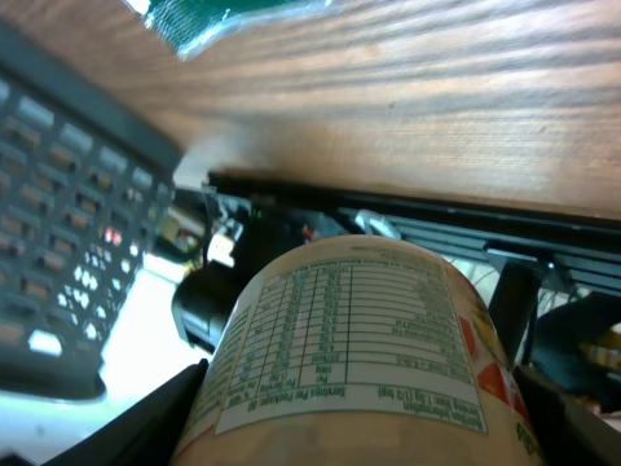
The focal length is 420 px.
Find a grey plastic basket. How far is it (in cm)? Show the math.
Position in the image: (58, 202)
Endpoints: (61, 111), (61, 398)
Size in the image = 398 − 111 = 287 px
True size ≈ 26.8 cm
Distance = focal length × true size ÷ size in the image = 420 × 26.8 ÷ 287 = 39.2 cm
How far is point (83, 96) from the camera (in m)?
0.390
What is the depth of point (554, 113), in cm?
16.3
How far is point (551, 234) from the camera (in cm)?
23.2
